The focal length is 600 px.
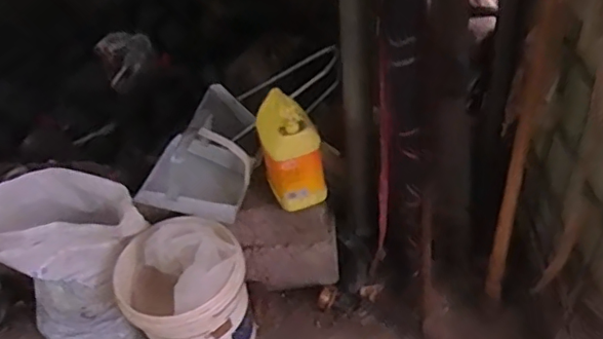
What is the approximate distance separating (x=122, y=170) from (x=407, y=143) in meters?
0.898

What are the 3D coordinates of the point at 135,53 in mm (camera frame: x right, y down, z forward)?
(-581, -405, 2154)

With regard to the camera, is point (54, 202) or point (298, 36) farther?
point (298, 36)

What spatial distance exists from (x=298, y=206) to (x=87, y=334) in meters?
0.664

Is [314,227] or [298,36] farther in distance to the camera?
[298,36]

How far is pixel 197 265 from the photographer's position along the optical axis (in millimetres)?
1438

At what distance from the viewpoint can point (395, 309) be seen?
1.698m

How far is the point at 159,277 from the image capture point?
1.529m

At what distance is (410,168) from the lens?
64.08 inches

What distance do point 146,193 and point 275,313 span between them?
53.2cm

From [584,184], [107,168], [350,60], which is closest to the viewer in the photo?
[584,184]

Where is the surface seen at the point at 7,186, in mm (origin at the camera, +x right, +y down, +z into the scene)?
(-728, 43, 1525)

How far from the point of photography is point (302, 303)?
5.787 ft

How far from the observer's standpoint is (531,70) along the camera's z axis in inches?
52.03

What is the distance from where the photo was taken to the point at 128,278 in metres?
1.480

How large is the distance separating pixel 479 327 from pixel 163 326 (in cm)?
84.5

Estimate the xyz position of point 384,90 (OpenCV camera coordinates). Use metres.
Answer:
(0.198, -0.188, 1.429)

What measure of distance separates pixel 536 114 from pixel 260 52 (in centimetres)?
97.5

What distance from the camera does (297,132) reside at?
4.807 feet

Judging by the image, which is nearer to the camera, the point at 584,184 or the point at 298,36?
the point at 584,184

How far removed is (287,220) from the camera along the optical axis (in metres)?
1.643

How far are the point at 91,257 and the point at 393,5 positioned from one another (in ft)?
3.085

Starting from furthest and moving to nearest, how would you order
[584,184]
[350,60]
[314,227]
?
[314,227] → [350,60] → [584,184]
